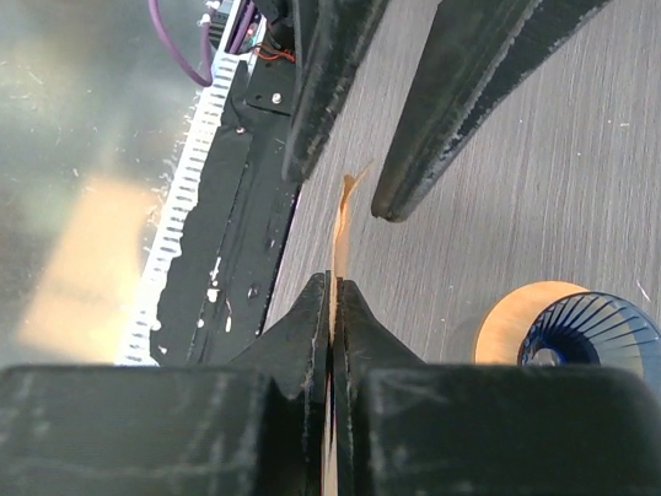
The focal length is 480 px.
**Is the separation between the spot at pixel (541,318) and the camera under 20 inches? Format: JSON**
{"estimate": true}

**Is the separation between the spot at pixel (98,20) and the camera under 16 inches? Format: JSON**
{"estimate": false}

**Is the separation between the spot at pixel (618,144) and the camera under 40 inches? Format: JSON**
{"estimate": true}

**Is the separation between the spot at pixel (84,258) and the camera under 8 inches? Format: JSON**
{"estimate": false}

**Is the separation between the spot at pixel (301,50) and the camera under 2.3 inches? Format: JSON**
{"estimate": false}

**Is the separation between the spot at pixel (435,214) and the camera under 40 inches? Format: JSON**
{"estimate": true}

